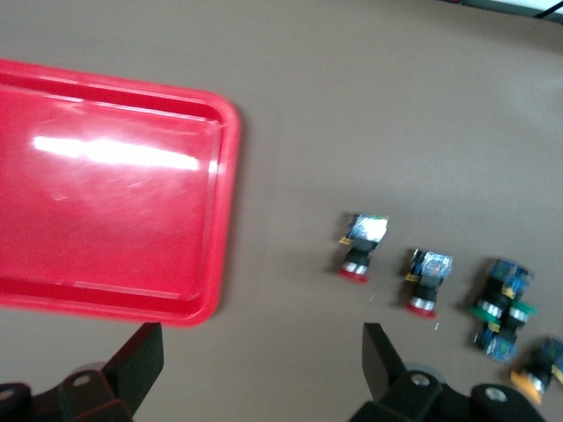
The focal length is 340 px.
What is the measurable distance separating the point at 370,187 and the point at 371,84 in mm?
121

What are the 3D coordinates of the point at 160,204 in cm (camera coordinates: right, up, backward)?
(-14.4, 1.2, -39.7)

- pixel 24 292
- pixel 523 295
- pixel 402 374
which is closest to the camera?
pixel 402 374

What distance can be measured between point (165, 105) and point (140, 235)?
15.2 centimetres

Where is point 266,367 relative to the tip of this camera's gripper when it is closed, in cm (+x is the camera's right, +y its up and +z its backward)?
(-1.1, -13.0, -26.3)

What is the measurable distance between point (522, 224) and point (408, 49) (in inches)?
10.31

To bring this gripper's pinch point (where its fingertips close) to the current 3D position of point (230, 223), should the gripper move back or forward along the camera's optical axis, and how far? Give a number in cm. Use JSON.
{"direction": "forward", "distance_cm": 24.1}

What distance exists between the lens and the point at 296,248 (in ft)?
1.361

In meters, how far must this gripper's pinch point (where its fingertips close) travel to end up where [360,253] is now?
0.253

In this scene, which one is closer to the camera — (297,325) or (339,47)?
(339,47)

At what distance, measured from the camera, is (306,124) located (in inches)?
15.78

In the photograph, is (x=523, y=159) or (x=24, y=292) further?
(x=523, y=159)

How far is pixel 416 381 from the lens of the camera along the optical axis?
104 mm

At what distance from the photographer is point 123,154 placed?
1.276 feet

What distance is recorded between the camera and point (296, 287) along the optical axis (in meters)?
0.420

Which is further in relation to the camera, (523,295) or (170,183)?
(523,295)

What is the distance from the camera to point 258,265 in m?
0.413

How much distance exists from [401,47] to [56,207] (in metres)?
0.443

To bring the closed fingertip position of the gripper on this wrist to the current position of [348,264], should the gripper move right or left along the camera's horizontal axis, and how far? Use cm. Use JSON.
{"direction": "right", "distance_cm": 8.5}

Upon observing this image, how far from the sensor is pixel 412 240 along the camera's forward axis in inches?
16.69

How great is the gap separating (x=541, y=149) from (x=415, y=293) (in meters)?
0.239

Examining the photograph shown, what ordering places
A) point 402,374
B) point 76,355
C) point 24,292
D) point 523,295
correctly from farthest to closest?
point 523,295 > point 76,355 > point 24,292 > point 402,374

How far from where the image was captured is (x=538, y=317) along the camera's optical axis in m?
0.443

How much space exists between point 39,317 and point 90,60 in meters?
0.307

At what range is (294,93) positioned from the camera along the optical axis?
1.301 ft

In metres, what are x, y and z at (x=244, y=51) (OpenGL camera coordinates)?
(-0.045, 0.187, -0.389)

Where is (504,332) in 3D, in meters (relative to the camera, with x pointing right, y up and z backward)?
(0.272, -0.146, -0.418)
